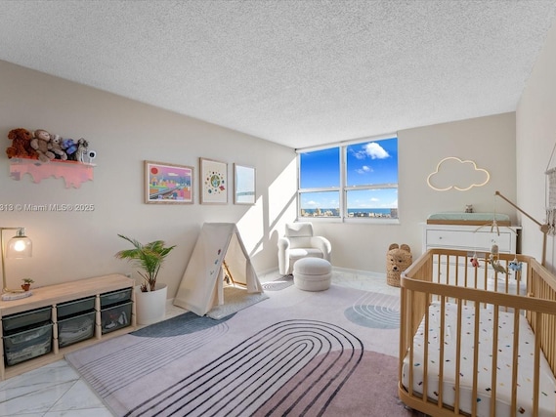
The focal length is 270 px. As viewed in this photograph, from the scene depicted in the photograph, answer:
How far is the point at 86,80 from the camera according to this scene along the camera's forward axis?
8.59 feet

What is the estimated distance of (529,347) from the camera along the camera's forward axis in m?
1.54

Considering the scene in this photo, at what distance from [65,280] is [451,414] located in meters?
3.14

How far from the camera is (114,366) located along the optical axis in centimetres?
207

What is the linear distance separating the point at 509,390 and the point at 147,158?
3557 mm

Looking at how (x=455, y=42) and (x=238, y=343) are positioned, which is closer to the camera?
(x=455, y=42)

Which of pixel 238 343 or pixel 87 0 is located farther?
pixel 238 343

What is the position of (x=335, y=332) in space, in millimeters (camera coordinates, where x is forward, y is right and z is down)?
(2580, 552, 1185)

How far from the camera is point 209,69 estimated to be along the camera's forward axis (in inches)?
94.5

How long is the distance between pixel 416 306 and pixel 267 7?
216 cm

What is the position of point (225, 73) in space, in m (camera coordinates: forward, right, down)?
(2.47, -0.48, -1.22)

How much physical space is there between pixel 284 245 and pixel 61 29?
3.57 metres

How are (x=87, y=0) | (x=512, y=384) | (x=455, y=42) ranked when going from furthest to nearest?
1. (x=455, y=42)
2. (x=87, y=0)
3. (x=512, y=384)

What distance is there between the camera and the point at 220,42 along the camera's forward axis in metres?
2.00

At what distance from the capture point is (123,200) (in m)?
3.01

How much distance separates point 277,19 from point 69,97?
2.17m

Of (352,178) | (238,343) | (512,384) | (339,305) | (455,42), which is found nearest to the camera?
(512,384)

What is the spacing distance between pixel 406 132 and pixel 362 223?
64.7 inches

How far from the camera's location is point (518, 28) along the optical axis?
1.82m

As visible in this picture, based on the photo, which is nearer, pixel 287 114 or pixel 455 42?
pixel 455 42

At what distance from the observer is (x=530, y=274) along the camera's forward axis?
2.11 metres

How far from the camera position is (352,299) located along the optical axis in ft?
11.4

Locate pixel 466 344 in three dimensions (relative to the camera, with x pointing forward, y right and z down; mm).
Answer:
(1595, 1120, 807)
